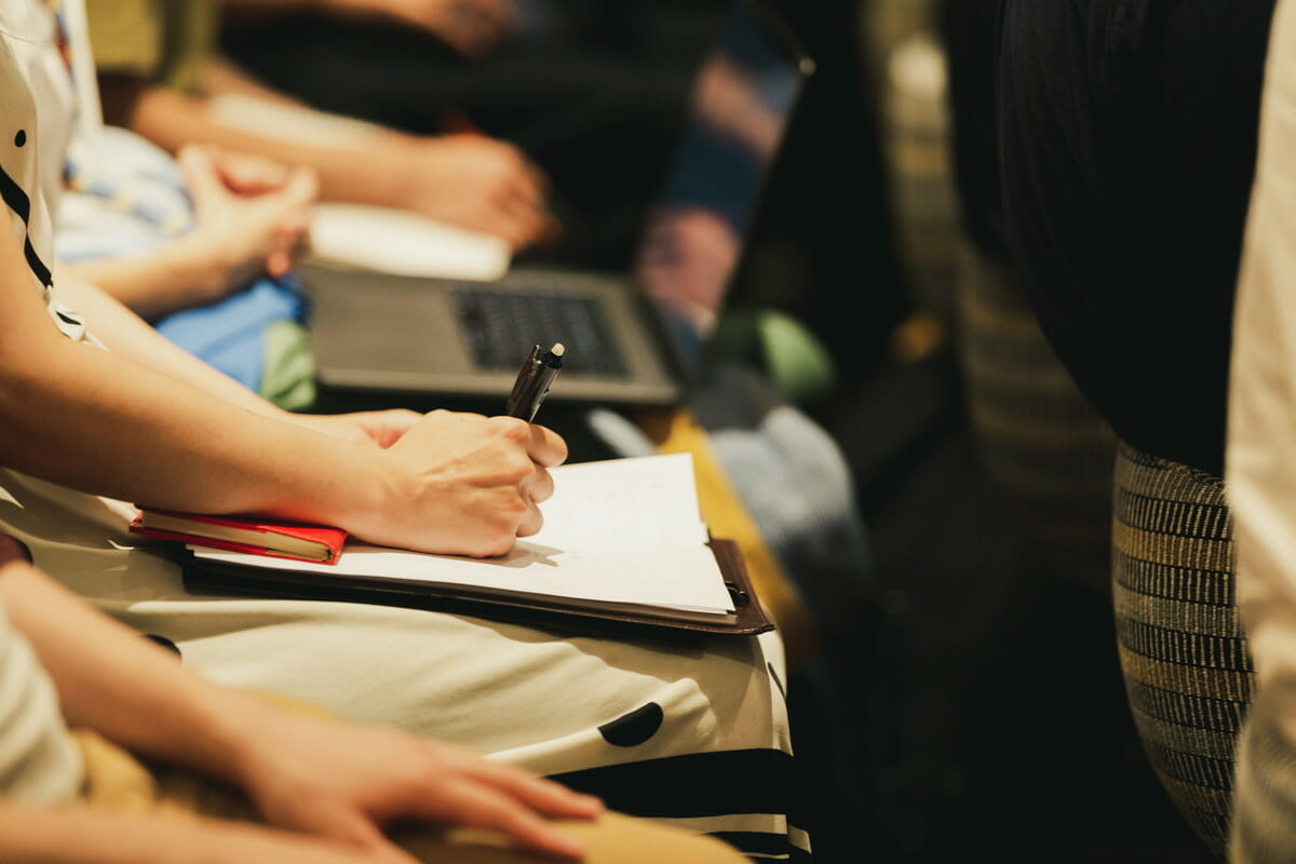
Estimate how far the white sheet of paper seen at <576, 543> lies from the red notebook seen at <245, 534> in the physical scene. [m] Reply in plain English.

As the crow flies, the red notebook seen at <245, 534> to the white sheet of paper seen at <576, 543> is 0.18 m.

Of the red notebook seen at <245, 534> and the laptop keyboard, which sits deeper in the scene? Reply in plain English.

Between the laptop keyboard and the red notebook seen at <245, 534>, the one that lies farther from the camera is the laptop keyboard.

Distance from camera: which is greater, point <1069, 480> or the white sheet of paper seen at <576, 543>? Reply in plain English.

Depth comparison of point <1069, 480> and the white sheet of paper seen at <576, 543>: the farther is point <1069, 480>.

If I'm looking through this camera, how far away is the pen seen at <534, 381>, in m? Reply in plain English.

The z-distance from the camera to the pen seen at <534, 381> is 0.98 m.

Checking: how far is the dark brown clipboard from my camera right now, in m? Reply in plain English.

From the lens, the dark brown clipboard is about 0.94 m away.

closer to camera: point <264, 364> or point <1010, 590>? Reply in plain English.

The nearer to the camera, of point <264, 364> and point <1010, 590>, is point <264, 364>.

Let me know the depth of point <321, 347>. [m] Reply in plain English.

Point <321, 347> lies at roughly 1.24 m from the camera.

